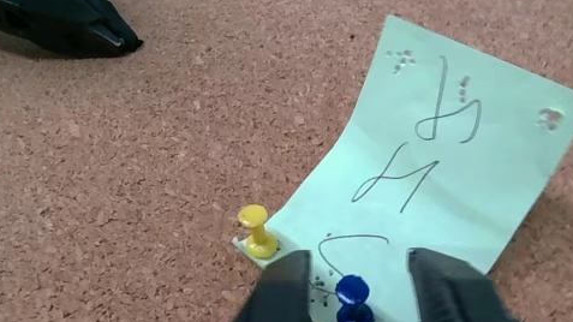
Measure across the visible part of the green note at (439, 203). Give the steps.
Physical span ≈ 5.2 cm
Endpoints: (337, 144), (506, 243)
Span in pixels = √((506 - 337)² + (243 - 144)²) = 196 px
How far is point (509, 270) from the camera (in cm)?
10.8
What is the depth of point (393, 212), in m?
0.118
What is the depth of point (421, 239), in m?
0.112
